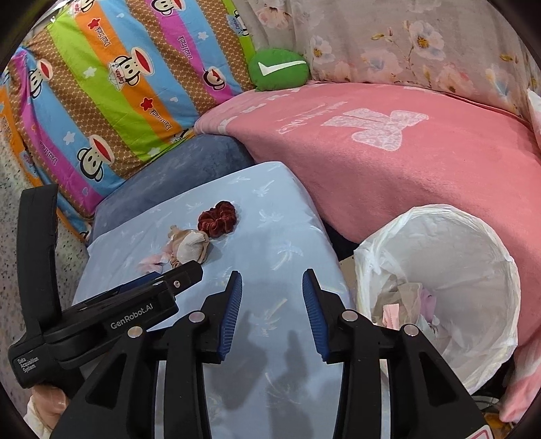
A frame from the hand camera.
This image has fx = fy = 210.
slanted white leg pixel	Slanted white leg not visible.
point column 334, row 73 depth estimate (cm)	86.0
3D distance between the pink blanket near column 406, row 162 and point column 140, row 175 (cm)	103.1
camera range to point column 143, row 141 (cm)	81.8
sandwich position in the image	No sandwich visible.
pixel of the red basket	No red basket visible.
